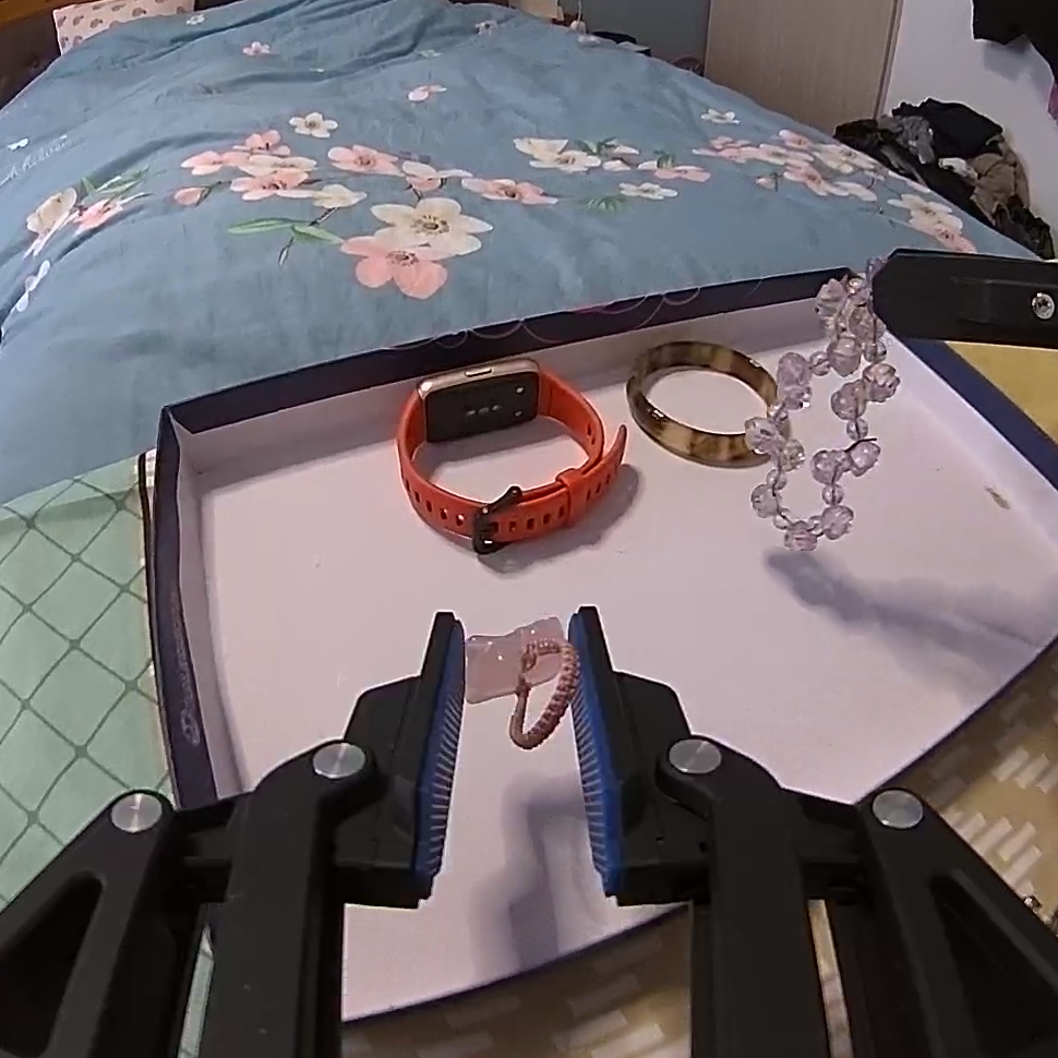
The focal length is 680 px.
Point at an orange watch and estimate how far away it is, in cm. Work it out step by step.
Pixel: (465, 404)
Opposite edges: (414, 392), (583, 515)
Size in pixels = √((583 − 414)² + (515 − 392)²) = 209 px
Physical size ≈ 6.7 cm
Depth = focal length × physical size / size in pixels = 680 × 6.7 / 209 = 21.8 cm
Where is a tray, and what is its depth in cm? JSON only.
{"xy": [301, 586], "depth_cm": 18.9}
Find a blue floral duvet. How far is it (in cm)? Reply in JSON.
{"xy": [284, 227], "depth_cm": 46.2}
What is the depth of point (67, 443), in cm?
31.9
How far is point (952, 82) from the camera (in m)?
1.342
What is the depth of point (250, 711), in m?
0.160
